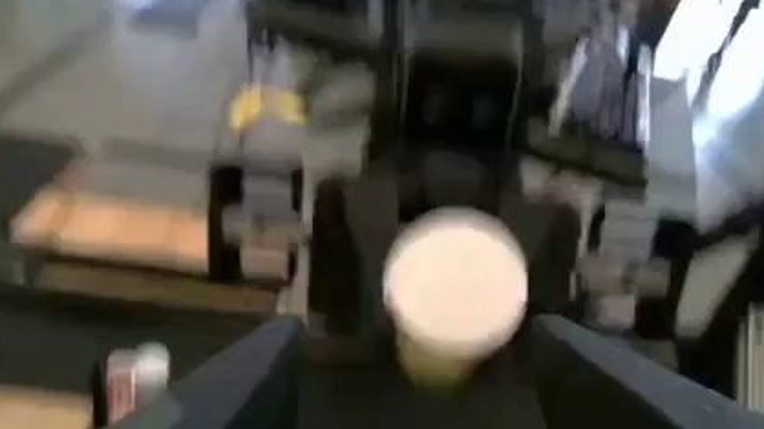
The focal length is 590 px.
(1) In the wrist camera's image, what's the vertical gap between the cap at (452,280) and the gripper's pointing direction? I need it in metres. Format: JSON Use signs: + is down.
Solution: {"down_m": -0.010}
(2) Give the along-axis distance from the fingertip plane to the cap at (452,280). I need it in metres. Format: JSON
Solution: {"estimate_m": 0.006}
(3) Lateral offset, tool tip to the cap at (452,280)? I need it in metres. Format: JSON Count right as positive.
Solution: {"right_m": 0.007}
